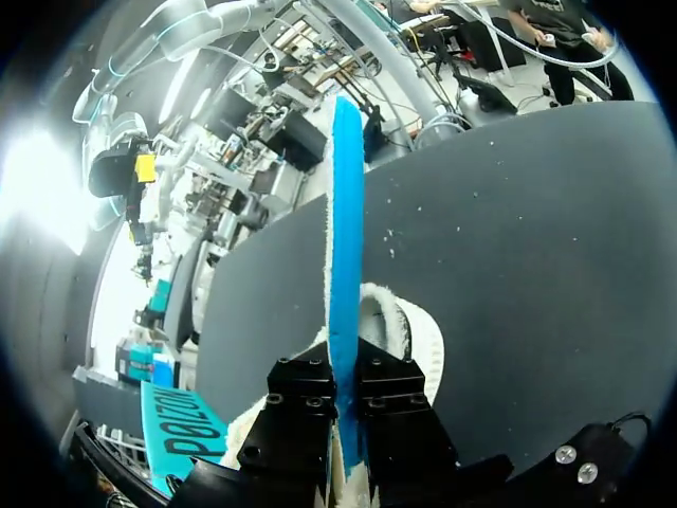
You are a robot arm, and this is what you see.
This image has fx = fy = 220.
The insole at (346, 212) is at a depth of seven centimetres.
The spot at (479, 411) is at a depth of ten centimetres.
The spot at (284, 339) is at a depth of twenty-five centimetres.
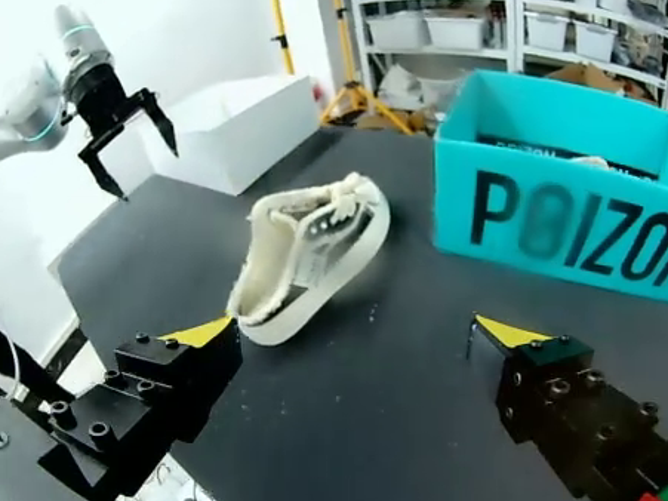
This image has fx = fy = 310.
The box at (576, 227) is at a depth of twenty-five centimetres.
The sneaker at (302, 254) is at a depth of thirty-two centimetres.
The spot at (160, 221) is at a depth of fifty-eight centimetres.
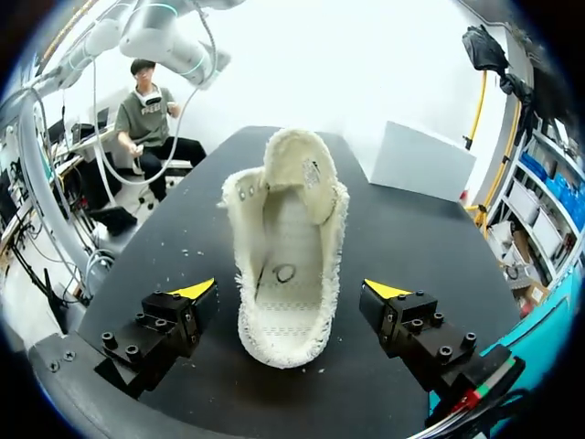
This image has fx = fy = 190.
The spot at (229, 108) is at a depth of one hundred thirty-seven centimetres.
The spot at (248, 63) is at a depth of one hundred eleven centimetres.
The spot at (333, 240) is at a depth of thirteen centimetres.
